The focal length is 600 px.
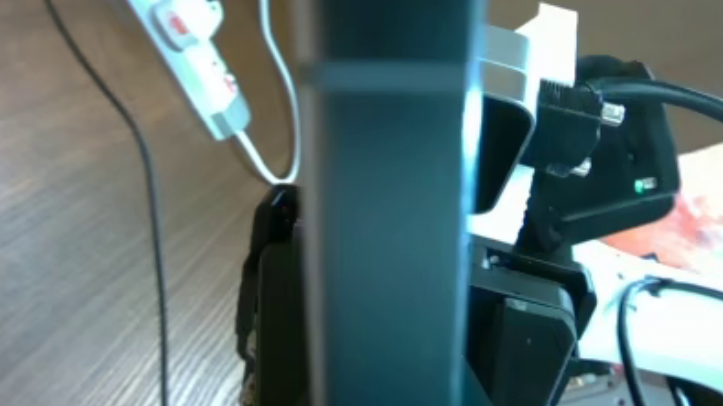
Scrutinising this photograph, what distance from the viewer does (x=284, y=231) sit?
175 millimetres

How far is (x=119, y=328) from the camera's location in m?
0.44

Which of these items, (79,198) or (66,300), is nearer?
(66,300)

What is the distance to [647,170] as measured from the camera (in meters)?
0.21

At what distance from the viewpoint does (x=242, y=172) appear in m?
0.64

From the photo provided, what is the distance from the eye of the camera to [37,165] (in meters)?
0.41

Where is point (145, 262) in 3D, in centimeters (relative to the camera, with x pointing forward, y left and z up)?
(48.2, 16.8, -4.6)

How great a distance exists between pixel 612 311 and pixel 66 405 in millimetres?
332

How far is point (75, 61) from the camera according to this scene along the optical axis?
468 millimetres

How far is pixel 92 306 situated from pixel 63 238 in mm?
51

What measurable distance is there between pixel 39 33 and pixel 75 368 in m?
0.24

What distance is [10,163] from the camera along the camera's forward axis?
39.6 cm

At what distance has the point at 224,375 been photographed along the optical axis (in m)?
0.53

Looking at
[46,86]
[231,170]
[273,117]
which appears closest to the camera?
[46,86]

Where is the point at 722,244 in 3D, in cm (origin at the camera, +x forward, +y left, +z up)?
(246.5, -155.7, -18.0)

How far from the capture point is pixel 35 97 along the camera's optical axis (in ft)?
1.40

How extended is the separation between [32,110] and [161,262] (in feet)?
0.50

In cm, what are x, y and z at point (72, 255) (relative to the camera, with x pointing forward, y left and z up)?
(42.2, 19.6, -3.5)

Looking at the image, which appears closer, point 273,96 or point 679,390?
point 679,390

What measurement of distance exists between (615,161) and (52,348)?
35.4cm

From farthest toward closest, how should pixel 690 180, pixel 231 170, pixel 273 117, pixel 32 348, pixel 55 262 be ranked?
pixel 690 180, pixel 273 117, pixel 231 170, pixel 55 262, pixel 32 348

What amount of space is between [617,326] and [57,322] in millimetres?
341

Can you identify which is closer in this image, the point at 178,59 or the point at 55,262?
the point at 55,262
